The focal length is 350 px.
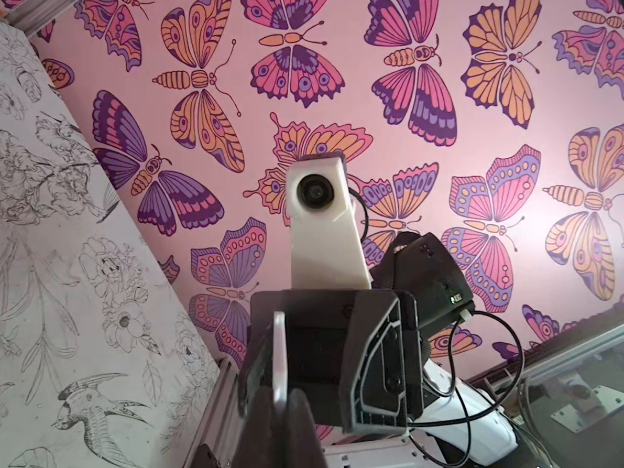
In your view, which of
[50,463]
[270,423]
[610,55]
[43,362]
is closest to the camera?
[270,423]

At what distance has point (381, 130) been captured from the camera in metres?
0.664

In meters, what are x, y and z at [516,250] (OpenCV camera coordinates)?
(0.391, 0.026, 0.725)

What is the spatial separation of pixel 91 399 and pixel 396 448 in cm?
36.9

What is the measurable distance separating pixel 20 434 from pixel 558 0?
3.078ft

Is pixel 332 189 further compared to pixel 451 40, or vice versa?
pixel 451 40

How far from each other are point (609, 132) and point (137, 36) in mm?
884

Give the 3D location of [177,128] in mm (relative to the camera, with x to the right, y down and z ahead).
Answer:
(-261, -192, 648)

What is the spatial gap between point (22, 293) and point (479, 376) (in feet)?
2.632

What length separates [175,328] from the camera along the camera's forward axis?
24.13 inches

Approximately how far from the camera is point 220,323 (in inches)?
28.51

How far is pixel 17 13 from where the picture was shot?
577mm

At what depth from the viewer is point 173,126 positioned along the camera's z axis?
647mm

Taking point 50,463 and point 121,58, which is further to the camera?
point 121,58

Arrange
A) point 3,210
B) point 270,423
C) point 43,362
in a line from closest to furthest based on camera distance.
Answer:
point 270,423 → point 43,362 → point 3,210

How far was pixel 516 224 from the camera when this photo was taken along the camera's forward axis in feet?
2.341

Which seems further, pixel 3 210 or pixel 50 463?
pixel 3 210

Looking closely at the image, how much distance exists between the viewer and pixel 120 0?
0.604 metres

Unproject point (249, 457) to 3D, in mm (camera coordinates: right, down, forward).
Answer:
(-13, 41, 72)

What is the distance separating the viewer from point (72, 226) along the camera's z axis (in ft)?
1.573

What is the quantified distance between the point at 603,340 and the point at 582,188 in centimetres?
28.3

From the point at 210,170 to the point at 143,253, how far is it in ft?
0.625

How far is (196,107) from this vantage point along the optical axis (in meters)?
0.641
